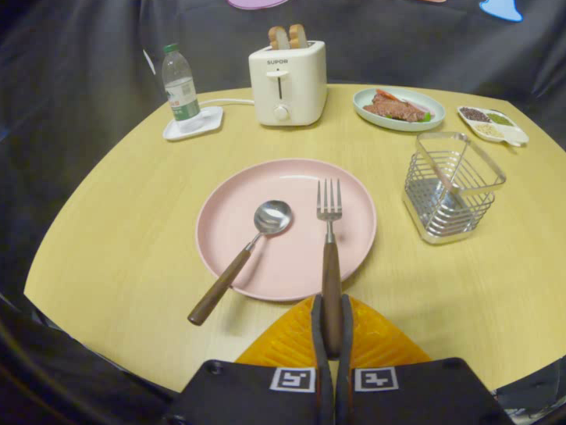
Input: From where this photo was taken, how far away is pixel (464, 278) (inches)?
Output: 8.7 in
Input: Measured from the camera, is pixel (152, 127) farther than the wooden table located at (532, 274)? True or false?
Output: True
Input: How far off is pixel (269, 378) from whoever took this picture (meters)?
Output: 0.066 m
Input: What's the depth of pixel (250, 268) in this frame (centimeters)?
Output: 28.2 cm
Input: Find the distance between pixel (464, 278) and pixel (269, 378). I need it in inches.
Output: 10.1 in
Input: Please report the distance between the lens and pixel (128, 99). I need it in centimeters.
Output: 73.7 cm
